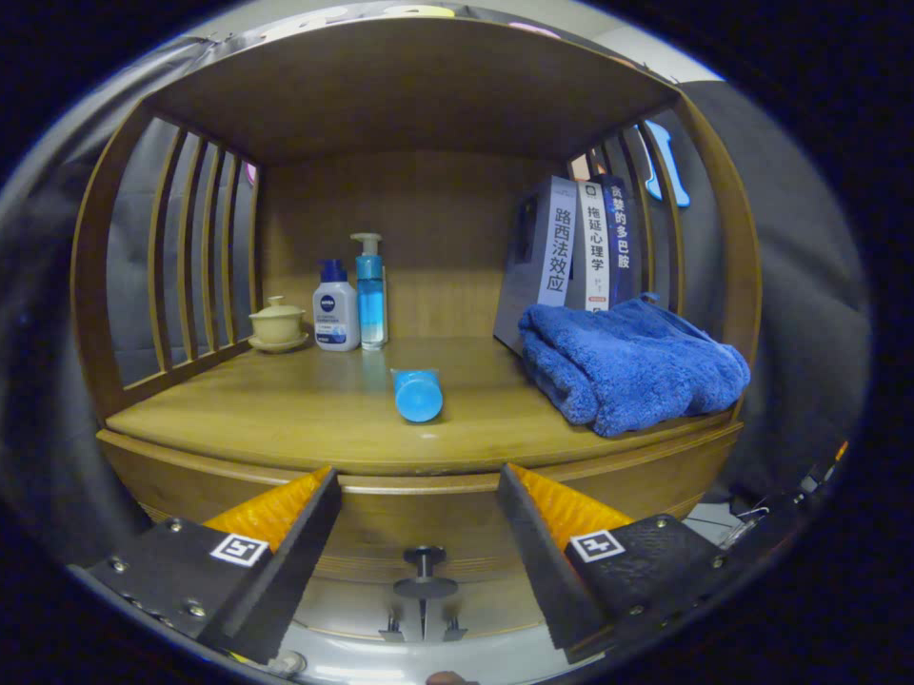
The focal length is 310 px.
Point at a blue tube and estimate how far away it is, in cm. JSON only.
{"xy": [417, 394], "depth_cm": 20.3}
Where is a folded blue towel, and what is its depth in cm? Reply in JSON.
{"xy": [629, 366], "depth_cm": 16.4}
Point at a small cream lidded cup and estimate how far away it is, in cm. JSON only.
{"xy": [277, 323], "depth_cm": 39.8}
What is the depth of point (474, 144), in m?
0.387
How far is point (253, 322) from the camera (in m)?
0.399
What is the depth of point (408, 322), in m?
0.514
